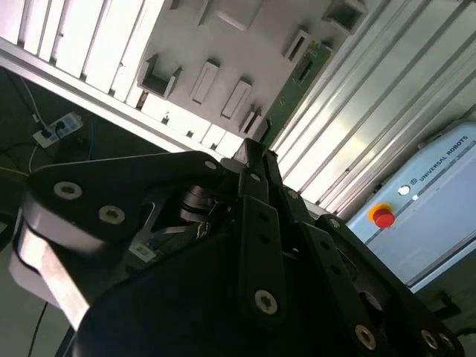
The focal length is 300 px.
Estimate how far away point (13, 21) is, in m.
0.353
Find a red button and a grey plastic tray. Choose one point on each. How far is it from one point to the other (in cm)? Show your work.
Red button: at (383, 216), depth ≈ 43.3 cm
Grey plastic tray: at (222, 44), depth ≈ 35.9 cm
Offset across the image ≈ 32.2 cm
Depth offset = 43.3 - 35.9 = 7.4 cm
Distance = √(offset across the image² + depth offset²) = √(32.2² + 7.4²) = 33.0 cm
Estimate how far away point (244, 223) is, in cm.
8.6
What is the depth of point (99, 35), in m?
0.362
